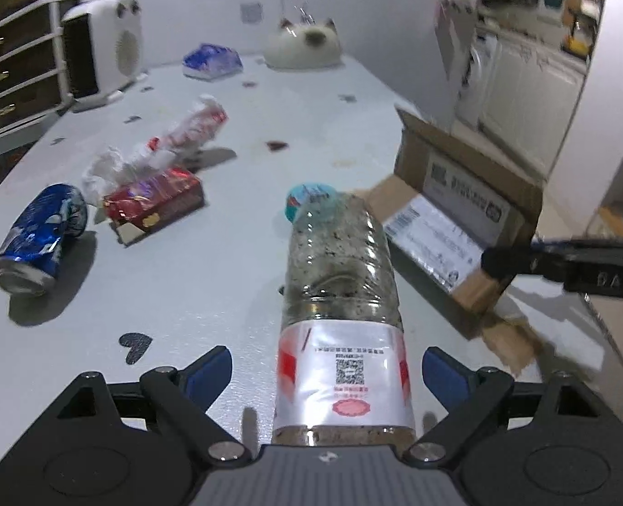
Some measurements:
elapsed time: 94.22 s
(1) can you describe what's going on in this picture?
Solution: a black gripper is reaching toward a clear plastic bottle with a red and white label, standing on a white table. around it are a crushed blue can, a red carton, a crumpled wrapper and an open cardboard box. there are white cabinets in the background on the right.
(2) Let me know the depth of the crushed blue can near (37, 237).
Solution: I'd estimate 19.6 cm.
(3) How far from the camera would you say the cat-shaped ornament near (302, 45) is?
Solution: Roughly 63.8 cm.
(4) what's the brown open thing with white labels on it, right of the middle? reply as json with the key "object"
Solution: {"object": "cardboard box"}
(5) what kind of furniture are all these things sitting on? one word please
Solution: table
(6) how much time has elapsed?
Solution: 94.22 seconds have elapsed.
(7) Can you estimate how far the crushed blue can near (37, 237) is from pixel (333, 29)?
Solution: Just about 72.6 cm.
